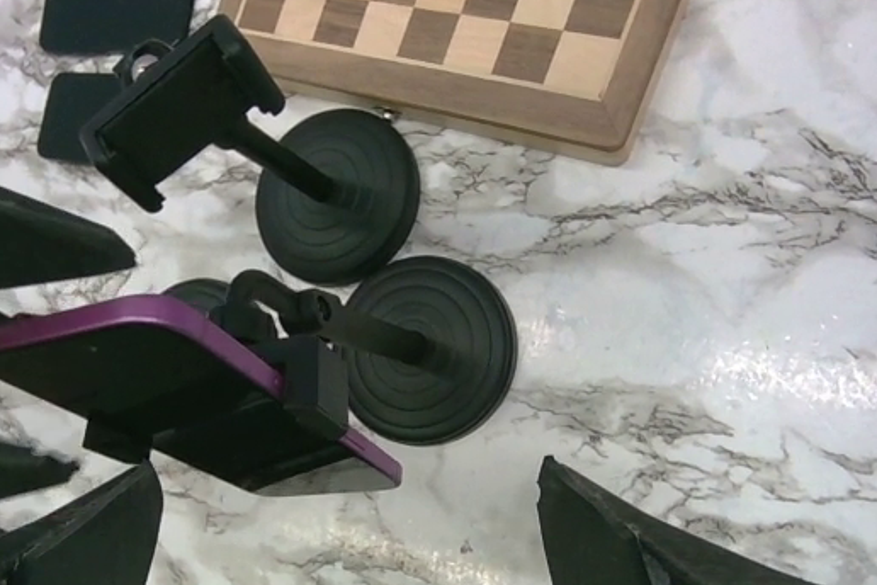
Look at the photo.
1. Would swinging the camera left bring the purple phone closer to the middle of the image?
Yes.
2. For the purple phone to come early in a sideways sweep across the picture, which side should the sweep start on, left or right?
Left.
